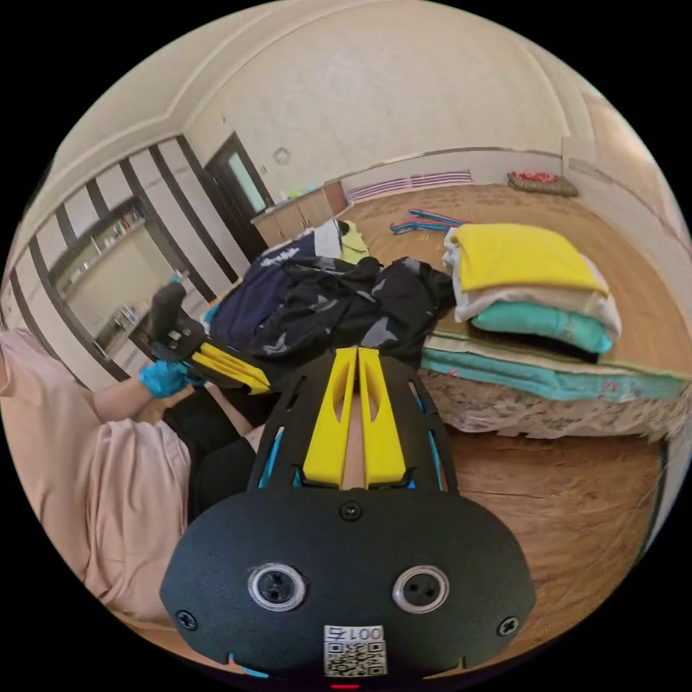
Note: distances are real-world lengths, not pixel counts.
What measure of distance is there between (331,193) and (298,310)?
72.82 inches

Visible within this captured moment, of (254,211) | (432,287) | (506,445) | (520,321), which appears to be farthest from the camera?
(254,211)

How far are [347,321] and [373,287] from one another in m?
0.109

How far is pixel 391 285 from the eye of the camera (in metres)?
0.373

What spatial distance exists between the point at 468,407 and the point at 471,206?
3.486 feet

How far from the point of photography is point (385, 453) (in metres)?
0.064

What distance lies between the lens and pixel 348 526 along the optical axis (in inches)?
1.58

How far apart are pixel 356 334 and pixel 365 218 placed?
1160 millimetres

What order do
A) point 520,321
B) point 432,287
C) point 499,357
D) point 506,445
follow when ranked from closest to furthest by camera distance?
point 520,321
point 499,357
point 432,287
point 506,445

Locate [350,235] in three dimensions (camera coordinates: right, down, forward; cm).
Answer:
(1.3, -44.9, 70.8)

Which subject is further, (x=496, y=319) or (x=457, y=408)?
(x=457, y=408)

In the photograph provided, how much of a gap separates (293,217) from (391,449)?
2.362 meters

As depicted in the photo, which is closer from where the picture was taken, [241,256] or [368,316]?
[368,316]

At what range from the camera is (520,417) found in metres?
0.322

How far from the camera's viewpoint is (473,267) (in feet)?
0.755

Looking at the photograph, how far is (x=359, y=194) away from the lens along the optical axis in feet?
5.679

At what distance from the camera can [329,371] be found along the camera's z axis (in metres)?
0.098

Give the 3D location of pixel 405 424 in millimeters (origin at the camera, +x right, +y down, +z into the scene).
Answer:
(22, 28, 73)

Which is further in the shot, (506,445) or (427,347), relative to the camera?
(506,445)

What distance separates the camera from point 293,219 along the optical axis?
1.857 m

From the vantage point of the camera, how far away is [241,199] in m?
2.212

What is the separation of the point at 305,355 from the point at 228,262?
3120 millimetres

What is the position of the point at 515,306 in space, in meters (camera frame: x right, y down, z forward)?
(0.225, -0.060, 0.212)
